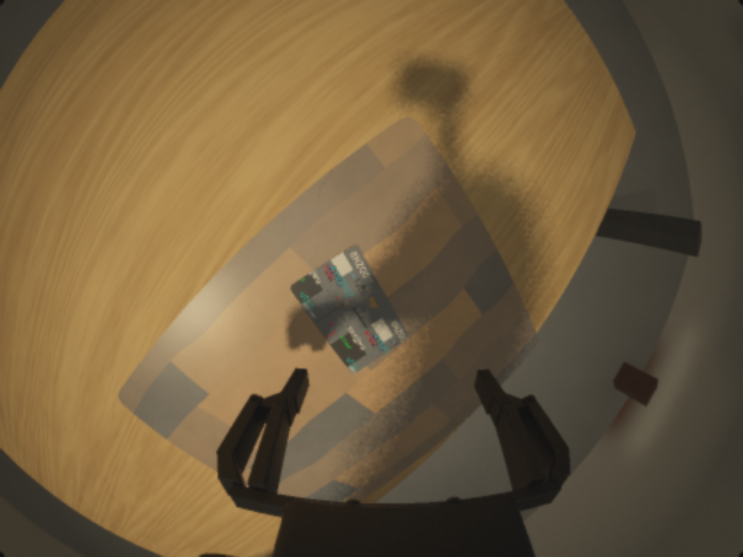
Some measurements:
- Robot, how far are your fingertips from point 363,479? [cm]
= 17.2
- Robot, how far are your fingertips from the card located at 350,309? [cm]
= 6.0
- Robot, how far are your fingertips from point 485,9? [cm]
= 33.7
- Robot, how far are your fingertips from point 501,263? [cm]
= 14.3
